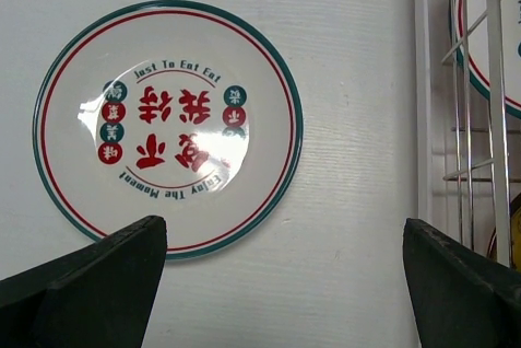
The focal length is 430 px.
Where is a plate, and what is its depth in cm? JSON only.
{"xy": [168, 112], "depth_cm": 34.2}
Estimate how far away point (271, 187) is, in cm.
32.9
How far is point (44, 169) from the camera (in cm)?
31.5
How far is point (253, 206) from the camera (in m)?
0.33
